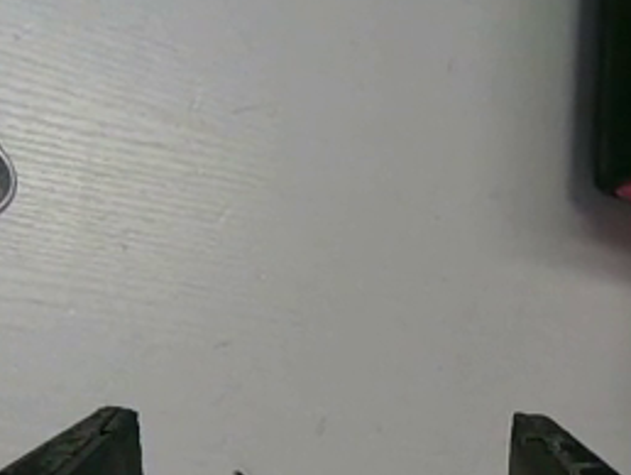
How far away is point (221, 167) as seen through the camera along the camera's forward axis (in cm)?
33.6

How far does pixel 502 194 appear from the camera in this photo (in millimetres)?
397

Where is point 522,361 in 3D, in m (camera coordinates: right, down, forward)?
(0.087, 0.052, 0.397)

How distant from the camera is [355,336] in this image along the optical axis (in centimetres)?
35.8

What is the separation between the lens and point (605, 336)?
1.384ft

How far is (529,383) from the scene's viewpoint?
399 millimetres

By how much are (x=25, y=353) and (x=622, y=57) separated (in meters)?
0.257

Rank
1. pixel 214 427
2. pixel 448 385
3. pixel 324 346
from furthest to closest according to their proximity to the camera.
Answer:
pixel 448 385 → pixel 324 346 → pixel 214 427

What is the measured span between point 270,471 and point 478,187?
0.143 meters

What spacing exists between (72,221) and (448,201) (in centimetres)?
15.0

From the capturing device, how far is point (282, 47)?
0.351 meters

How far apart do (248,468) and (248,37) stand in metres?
0.150

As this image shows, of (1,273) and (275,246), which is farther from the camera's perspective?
(275,246)

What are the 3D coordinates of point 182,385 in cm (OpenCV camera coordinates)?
(-4.5, 5.0, 32.3)

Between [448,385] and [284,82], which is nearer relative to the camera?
[284,82]

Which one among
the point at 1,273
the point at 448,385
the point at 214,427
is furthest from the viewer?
the point at 448,385

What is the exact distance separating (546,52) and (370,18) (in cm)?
8.9

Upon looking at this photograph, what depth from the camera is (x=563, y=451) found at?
116 mm

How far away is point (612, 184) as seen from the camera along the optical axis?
399 mm

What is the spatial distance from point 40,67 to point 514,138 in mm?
194

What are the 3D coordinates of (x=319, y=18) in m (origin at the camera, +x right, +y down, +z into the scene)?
(0.002, -0.079, 0.359)

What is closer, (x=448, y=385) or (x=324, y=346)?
(x=324, y=346)

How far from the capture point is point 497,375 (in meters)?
0.390
